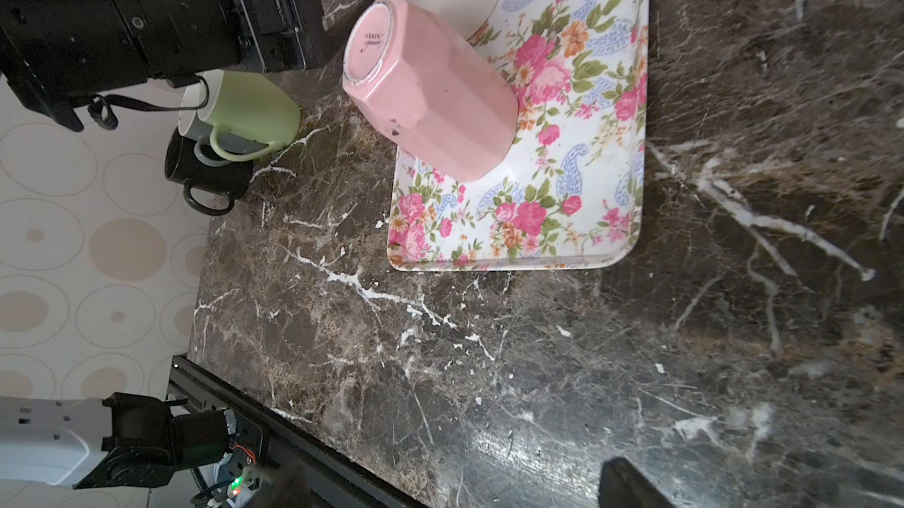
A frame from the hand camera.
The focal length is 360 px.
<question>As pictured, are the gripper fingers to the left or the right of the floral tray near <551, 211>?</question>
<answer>left</answer>
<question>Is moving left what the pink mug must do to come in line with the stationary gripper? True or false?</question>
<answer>false</answer>
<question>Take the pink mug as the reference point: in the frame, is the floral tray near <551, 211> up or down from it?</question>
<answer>down</answer>
